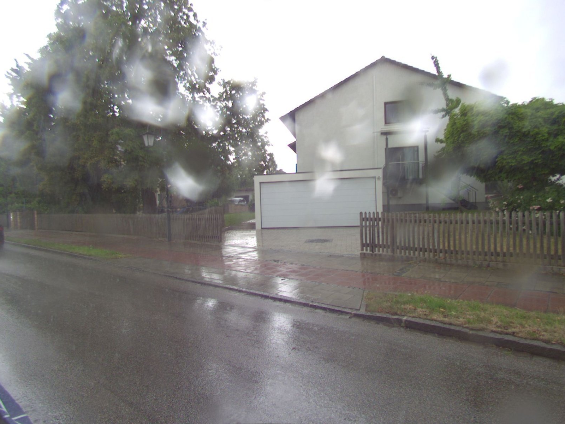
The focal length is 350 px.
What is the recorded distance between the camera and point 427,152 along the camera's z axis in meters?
19.7

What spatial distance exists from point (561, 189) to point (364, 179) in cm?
762

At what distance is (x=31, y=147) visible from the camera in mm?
18927

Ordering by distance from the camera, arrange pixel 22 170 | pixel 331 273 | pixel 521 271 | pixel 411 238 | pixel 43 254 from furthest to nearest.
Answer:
pixel 22 170, pixel 331 273, pixel 43 254, pixel 411 238, pixel 521 271

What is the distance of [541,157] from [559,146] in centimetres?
45

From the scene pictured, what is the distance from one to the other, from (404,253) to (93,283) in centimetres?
1936

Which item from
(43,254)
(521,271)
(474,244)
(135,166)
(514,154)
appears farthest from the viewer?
(135,166)

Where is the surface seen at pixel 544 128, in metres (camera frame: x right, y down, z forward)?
(6.80, -2.12, 9.41)

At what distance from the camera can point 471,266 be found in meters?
7.47

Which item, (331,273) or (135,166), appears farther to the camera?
(135,166)

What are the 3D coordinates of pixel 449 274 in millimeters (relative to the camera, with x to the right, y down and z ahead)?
(3585, 1302, 7710)

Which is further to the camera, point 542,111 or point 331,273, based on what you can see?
point 331,273

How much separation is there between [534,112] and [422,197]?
464 inches

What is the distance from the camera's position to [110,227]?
17.3 meters

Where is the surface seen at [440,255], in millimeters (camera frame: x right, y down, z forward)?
(3546, 956, 8075)

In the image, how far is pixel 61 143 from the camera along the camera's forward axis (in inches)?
809

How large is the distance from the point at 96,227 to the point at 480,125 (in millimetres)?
17664

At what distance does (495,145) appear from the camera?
10.2m

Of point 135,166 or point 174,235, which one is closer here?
point 174,235

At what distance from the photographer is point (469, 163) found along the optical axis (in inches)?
467

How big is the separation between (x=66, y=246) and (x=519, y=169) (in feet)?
52.1

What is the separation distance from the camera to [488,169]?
1213 centimetres

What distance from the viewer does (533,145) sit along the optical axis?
31.3ft
